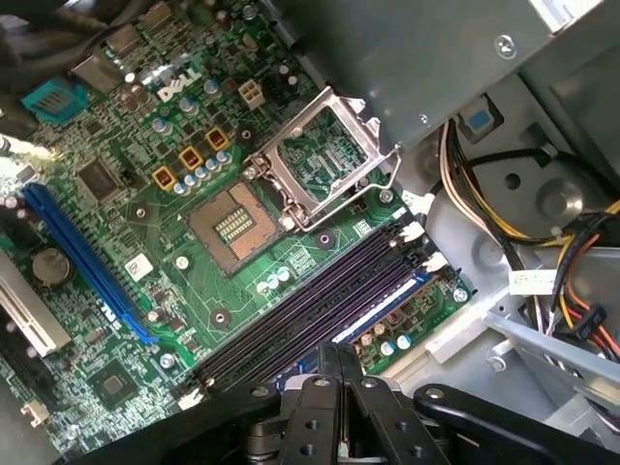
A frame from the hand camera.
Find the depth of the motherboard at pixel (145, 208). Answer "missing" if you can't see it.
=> Maybe 217 millimeters.
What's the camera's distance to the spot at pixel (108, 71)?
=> Approximately 205 millimeters.
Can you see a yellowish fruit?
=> no
